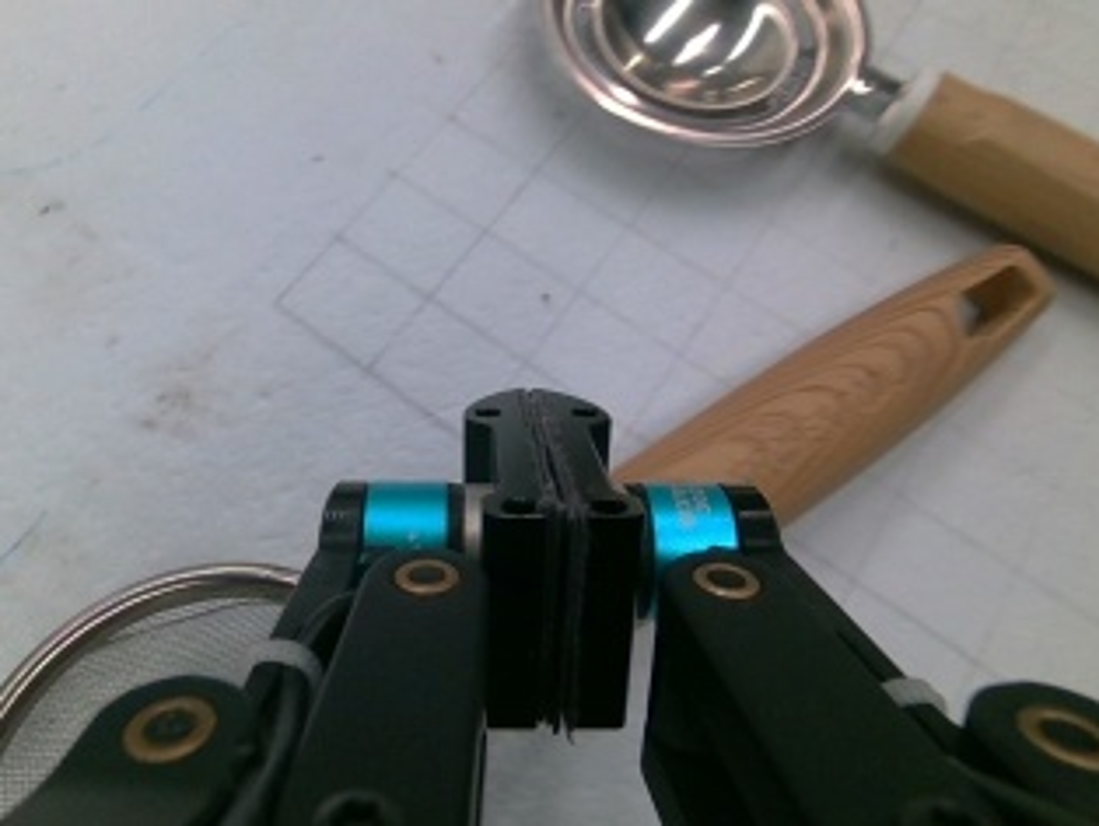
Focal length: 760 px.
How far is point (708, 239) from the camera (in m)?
0.16
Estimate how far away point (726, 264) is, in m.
0.16
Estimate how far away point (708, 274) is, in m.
0.16
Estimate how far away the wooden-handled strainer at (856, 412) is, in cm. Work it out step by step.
True size ≈ 2.3 cm
Edges: (810, 342), (883, 452)
Size in the image = √((883 − 810)² + (452 − 342)²) = 132 px
Distance from the camera = focal length × true size ÷ size in the image = 760 × 2.3 ÷ 132 = 13.2 cm
